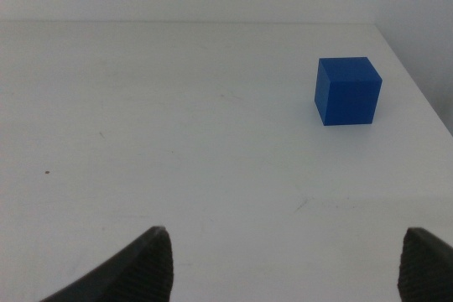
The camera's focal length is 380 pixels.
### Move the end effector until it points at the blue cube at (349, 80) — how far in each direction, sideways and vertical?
Right: 6.9 cm and up: 1.3 cm.

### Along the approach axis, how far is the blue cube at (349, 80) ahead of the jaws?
Approx. 25.4 cm.

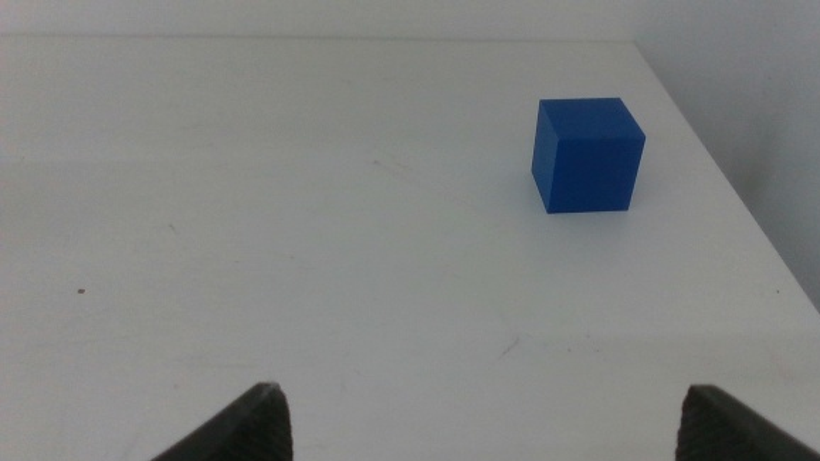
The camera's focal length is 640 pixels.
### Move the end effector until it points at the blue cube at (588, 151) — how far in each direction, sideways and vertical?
Right: 6.8 cm and up: 0.5 cm.

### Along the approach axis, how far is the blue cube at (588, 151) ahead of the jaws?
Approx. 25.6 cm.

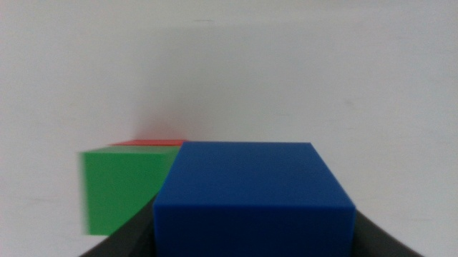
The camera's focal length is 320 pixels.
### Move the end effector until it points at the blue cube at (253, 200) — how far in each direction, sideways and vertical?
Right: 0.2 cm and up: 2.0 cm.

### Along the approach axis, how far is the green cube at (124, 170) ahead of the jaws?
Approx. 6.2 cm.

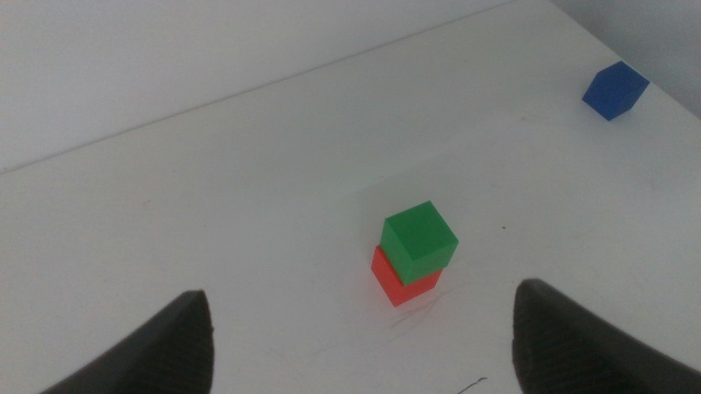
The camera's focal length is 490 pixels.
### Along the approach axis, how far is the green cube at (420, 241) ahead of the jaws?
Approx. 29.1 cm.

